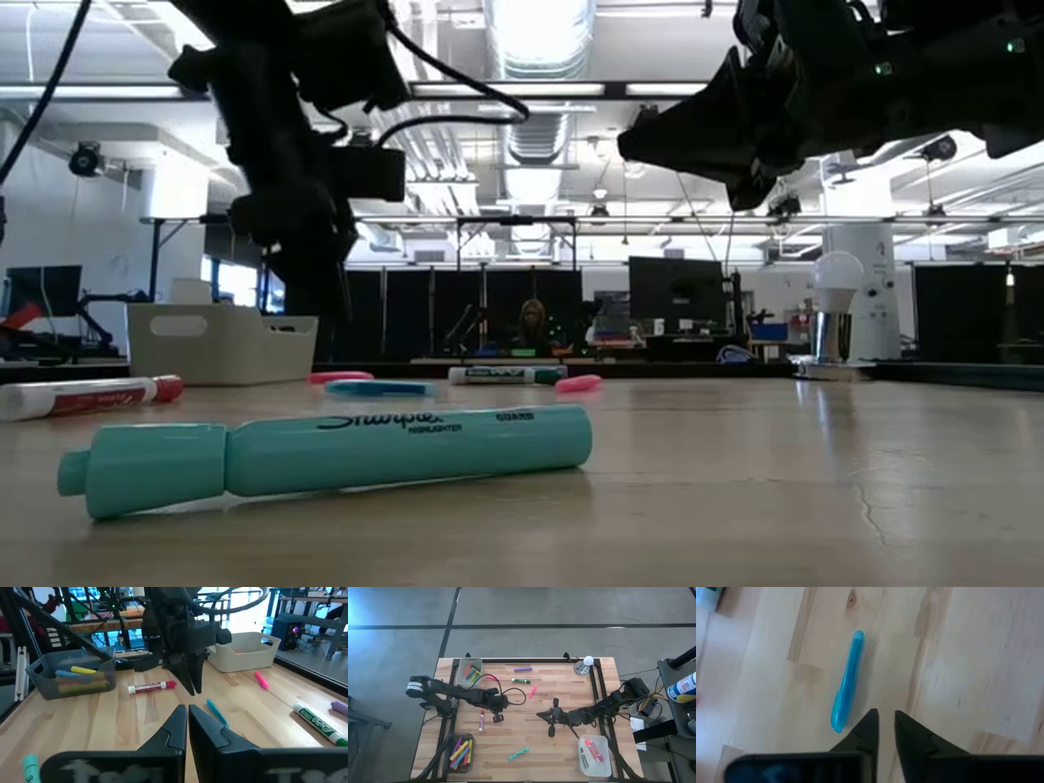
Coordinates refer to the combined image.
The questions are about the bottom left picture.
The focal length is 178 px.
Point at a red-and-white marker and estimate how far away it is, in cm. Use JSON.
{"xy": [152, 687], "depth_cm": 44.1}
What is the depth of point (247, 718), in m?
0.34
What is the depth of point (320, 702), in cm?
37.5
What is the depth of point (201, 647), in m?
0.26
